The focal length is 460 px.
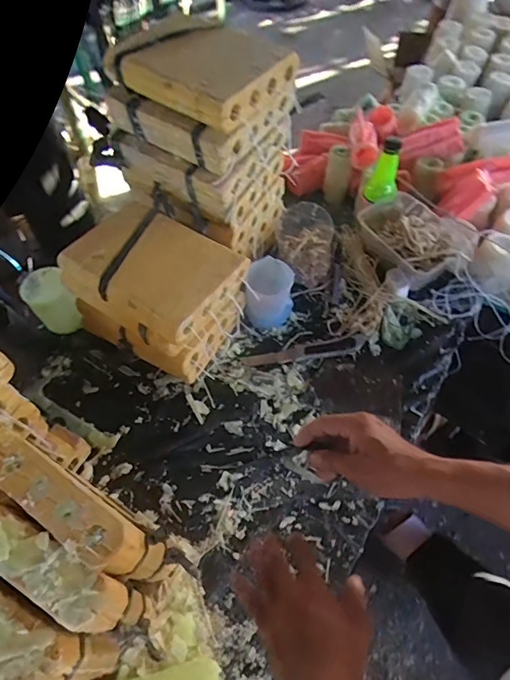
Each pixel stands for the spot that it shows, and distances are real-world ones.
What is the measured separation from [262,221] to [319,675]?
63.6 centimetres

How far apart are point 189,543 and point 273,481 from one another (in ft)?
0.448

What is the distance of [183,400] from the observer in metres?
0.715

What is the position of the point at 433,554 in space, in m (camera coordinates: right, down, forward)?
(0.377, 0.453, 0.970)

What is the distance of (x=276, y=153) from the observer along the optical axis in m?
0.754

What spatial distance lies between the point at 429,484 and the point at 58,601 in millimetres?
354

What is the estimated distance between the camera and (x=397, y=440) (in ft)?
1.606

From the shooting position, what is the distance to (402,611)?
1229 mm

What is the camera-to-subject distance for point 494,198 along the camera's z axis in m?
0.827

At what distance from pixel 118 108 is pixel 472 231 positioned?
0.613 m

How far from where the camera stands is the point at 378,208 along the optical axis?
2.754 ft

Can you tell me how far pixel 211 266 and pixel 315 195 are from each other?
1.795 feet

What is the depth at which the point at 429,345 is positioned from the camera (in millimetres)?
735

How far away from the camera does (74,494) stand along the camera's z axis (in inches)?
16.71

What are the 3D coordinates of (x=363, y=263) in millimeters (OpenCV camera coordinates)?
(195, -137, 824)

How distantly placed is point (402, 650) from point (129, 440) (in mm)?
994

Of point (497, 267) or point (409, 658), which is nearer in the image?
point (497, 267)

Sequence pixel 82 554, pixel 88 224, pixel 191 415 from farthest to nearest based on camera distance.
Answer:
pixel 88 224 → pixel 191 415 → pixel 82 554

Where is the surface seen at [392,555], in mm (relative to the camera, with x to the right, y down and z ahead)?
(387, 604, 1289)

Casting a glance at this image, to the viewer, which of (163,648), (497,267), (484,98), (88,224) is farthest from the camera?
(88,224)

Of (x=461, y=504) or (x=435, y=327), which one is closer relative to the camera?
(x=461, y=504)

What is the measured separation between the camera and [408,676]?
1.153m

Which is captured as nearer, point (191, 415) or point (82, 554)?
point (82, 554)
